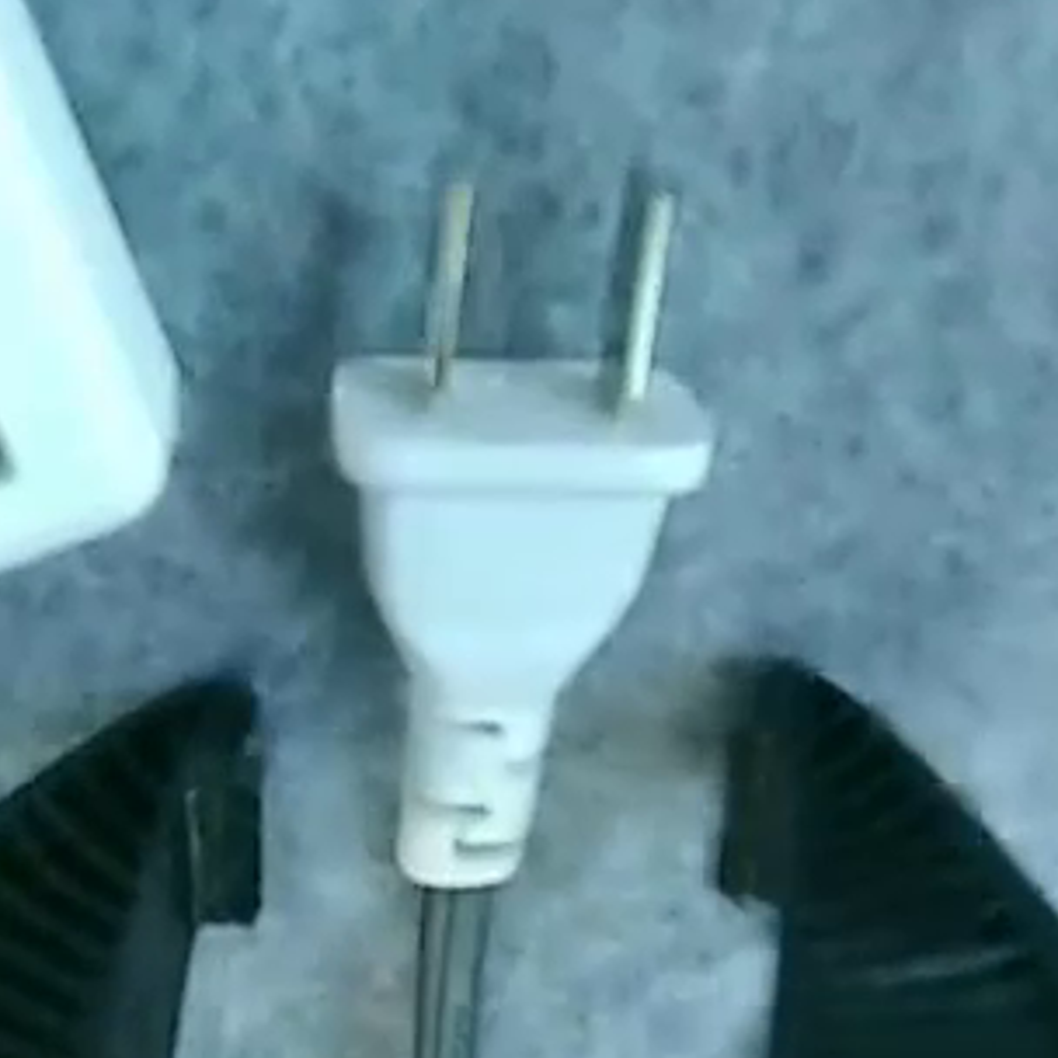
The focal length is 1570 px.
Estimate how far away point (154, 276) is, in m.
0.104
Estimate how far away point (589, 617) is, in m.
0.101
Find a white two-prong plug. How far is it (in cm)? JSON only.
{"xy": [520, 482], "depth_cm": 9.5}
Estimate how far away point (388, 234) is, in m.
0.104
